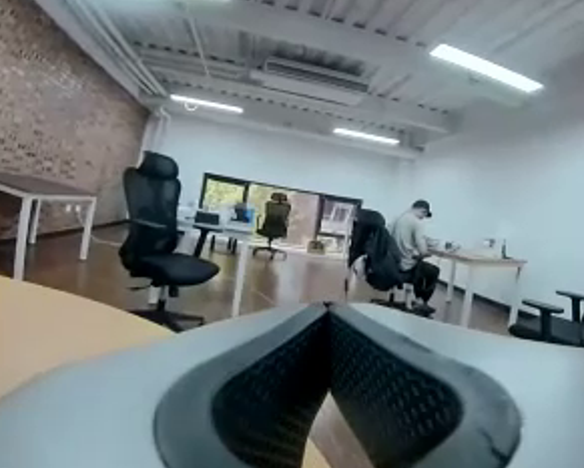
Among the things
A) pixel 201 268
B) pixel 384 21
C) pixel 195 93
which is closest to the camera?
pixel 201 268

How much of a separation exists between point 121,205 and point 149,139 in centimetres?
139.2

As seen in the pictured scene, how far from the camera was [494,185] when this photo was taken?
12.182 ft

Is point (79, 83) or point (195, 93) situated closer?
point (79, 83)

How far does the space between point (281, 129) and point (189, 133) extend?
5.428ft

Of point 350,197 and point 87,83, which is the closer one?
point 87,83

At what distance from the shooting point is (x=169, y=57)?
3951 millimetres

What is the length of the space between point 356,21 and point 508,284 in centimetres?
375.8

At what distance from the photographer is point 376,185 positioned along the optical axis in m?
5.541

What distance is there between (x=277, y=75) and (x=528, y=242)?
3759mm

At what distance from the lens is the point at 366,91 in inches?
141.86

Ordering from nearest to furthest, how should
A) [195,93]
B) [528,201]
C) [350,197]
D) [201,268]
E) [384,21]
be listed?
[201,268], [384,21], [528,201], [195,93], [350,197]

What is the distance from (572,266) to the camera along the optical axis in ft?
8.294

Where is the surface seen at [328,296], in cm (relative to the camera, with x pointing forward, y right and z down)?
(373.9, 42.1, 75.2)

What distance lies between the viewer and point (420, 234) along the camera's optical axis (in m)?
2.958

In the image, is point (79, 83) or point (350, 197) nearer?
point (79, 83)

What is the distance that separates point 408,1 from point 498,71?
3.390 ft

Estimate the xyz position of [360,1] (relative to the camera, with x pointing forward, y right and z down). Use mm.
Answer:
(2174, 590, -2086)

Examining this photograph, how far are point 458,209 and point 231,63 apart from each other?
425.0cm

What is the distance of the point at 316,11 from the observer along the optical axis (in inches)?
96.94

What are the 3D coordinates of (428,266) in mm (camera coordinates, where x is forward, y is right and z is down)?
(3101, 1418, 387)

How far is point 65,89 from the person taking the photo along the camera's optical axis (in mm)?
2984

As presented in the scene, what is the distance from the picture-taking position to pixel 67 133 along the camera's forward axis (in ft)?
10.946
